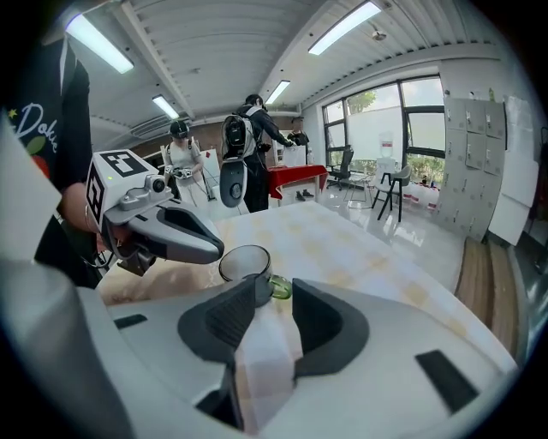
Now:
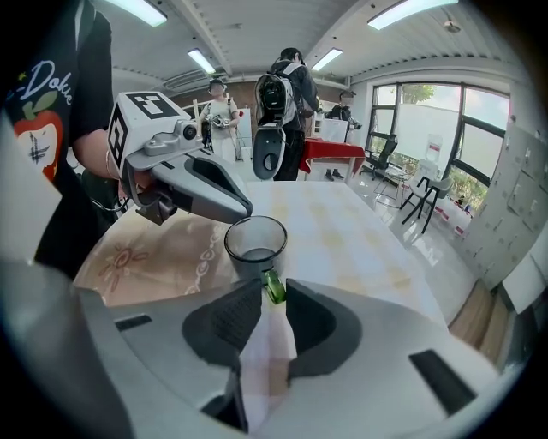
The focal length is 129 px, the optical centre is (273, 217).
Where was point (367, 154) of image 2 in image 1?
[329, 169]
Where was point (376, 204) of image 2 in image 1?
[349, 210]
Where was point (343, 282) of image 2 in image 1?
[331, 277]
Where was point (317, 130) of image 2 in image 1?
[280, 159]
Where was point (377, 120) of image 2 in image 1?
[331, 136]
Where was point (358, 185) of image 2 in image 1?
[328, 199]
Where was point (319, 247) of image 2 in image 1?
[303, 256]
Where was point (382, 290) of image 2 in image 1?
[365, 273]
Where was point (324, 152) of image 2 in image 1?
[290, 177]
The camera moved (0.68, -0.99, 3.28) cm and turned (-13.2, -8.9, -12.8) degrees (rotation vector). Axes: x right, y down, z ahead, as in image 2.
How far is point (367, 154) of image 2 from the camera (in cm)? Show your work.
In image 1: (329, 169)
Lens distortion: too large to triangulate
Estimated depth: about 276.2 cm
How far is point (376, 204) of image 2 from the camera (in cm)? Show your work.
In image 1: (349, 210)
Lens distortion: too large to triangulate
Estimated depth: about 174.3 cm
